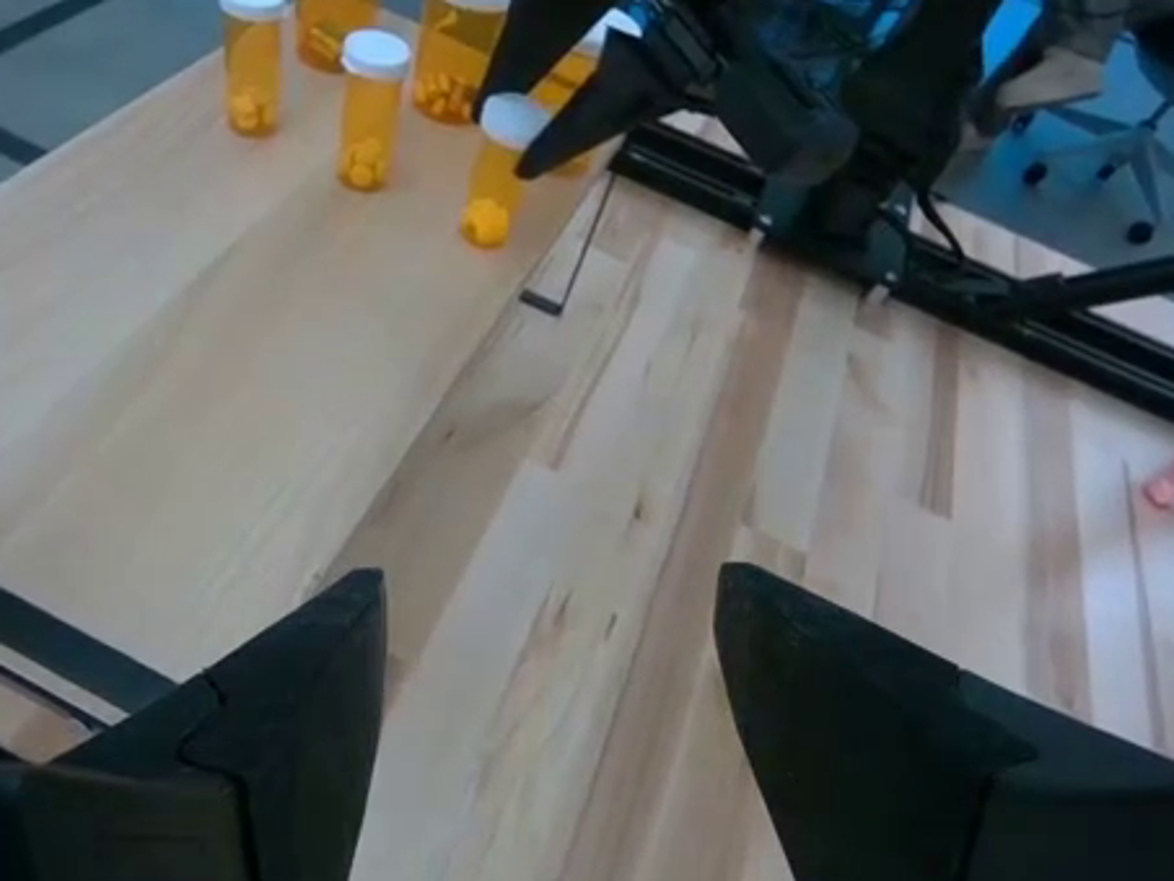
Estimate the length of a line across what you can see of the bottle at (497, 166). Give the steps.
Physical span ≈ 6.3 cm
Edges: (471, 243), (522, 96)
Span in the image = √((522 − 471)² + (243 − 96)²) = 156 px
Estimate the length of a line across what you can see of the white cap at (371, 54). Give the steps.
Physical span ≈ 2.6 cm
Edges: (343, 54), (408, 54)
Span in the image = 408 − 343 = 65 px
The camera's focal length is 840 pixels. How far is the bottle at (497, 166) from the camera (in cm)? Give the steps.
Distance from the camera = focal length × physical span ÷ span in the image = 840 × 6.3 ÷ 156 = 33.9 cm
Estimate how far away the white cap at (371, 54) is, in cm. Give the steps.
Distance from the camera = focal length × physical span ÷ span in the image = 840 × 2.6 ÷ 65 = 33.6 cm
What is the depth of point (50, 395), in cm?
27.3
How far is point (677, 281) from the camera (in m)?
0.633
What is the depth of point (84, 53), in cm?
210.0
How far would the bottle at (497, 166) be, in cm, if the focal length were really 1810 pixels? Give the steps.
Distance from the camera = focal length × physical span ÷ span in the image = 1810 × 6.3 ÷ 156 = 73.1 cm
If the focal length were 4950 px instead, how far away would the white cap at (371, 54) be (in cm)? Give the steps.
Distance from the camera = focal length × physical span ÷ span in the image = 4950 × 2.6 ÷ 65 = 198.0 cm
